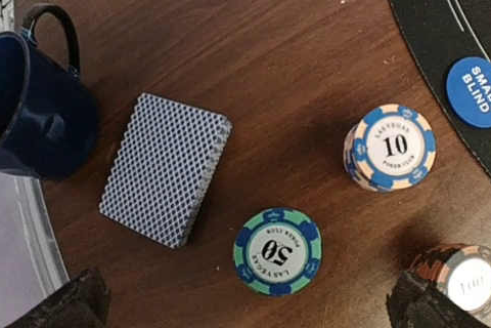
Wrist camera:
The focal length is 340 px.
Figure out the three-component gripper-frame offset to the blue disc at 477,85.
=> right: 6 inches, up: 1 inch, forward: 5 inches
